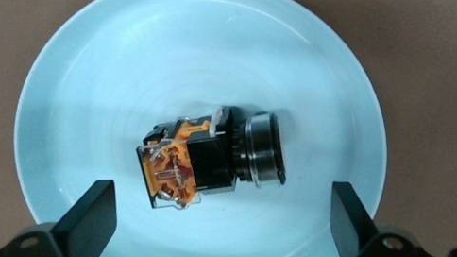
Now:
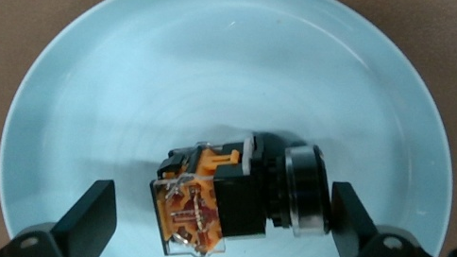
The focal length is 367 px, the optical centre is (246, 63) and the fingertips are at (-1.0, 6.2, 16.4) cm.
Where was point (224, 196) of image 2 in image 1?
[196, 156]
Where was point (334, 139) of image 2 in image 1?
[291, 109]
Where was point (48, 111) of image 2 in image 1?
[52, 98]
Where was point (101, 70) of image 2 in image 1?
[93, 61]
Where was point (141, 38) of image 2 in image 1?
[125, 32]
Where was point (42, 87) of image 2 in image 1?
[46, 78]
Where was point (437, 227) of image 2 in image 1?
[376, 176]
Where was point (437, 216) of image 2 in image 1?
[376, 168]
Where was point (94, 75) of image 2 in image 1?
[88, 65]
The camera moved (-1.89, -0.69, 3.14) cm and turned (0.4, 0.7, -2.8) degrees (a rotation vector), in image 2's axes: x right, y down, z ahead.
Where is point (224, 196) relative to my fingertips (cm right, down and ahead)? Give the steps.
Match in image 1: (196, 156)
Lens distortion: small
Corrected for the turn = (196, 156) rotated by (-0.4, -0.7, 2.8) degrees = (187, 156)
Disparity in y = 156 - 196 = -40 px
Pixels from centre = 156 - 63 = 93 px
Depth = (focal length × move down - pixels from centre × move ahead) / disparity = (367 × (-0.69) - 93 × 3.14) / (-40) = (-253.23 - 292.02) / (-40) = -545.25 / (-40) = 13.6 cm
Right of the camera = (x - centre x) × depth / focal length = (224 - 246) × 13.6 / 367 = -0.8 cm
Down from the camera = (y - centre y) × depth / focal length = (196 - 63) × 13.6 / 367 = 4.9 cm
Offset = (right, down, depth) - fingertips = (-0.8, 4.9, 13.6) - (-1.0, 6.2, 16.4) = (0.2, -1.3, -2.8) cm
If I closed now, would that point be between the fingertips? maybe
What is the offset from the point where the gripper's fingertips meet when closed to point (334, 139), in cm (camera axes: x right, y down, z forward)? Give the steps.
Match in image 1: (291, 109)
Lens distortion: small
Corrected for the turn = (291, 109) rotated by (-0.4, -0.7, 2.8) degrees = (284, 114)
Disparity in x = 284 - 334 = -50 px
Pixels from centre = 284 - 246 = 38 px
Depth = (focal length × move right - pixels from centre × move ahead) / disparity = (367 × (-1.89) - 38 × 3.14) / (-50) = (-693.63 - 119.32) / (-50) = -812.95 / (-50) = 16.3 cm
Right of the camera = (x - centre x) × depth / focal length = (334 - 246) × 16.3 / 367 = 3.9 cm
Down from the camera = (y - centre y) × depth / focal length = (139 - 63) × 16.3 / 367 = 3.4 cm
Offset = (right, down, depth) - fingertips = (3.9, 3.4, 16.3) - (-1.0, 6.2, 16.4) = (4.9, -2.8, -0.1) cm
If I closed now, would that point be between the fingertips? no
